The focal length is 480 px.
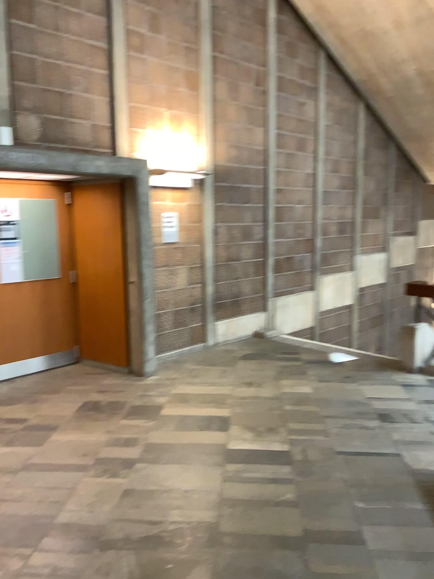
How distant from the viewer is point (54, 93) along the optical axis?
4.39 meters

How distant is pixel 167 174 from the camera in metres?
5.00

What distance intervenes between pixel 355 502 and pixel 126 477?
4.59 ft

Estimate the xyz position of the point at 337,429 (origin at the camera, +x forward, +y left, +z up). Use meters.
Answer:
(3.68, -0.93, -1.13)

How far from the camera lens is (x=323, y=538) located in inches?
96.6

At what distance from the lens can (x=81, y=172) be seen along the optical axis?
4312 mm

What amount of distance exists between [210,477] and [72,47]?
3.94m

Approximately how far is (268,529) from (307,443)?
1.02 metres

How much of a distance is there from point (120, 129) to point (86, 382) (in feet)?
8.55

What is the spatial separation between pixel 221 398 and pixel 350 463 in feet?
4.77

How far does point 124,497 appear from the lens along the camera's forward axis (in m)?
2.83

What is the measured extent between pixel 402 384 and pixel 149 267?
9.07ft

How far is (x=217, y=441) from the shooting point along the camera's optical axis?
11.6ft

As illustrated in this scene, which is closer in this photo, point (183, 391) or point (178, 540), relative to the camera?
point (178, 540)

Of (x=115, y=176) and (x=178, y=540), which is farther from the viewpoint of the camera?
(x=115, y=176)

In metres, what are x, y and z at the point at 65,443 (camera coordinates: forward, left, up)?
(3.54, 1.11, -1.18)

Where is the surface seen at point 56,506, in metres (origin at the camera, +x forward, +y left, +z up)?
(2.76, 0.92, -1.28)

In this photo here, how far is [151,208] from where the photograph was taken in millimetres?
4949

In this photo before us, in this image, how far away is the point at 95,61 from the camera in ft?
15.3

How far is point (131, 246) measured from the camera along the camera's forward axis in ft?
16.2
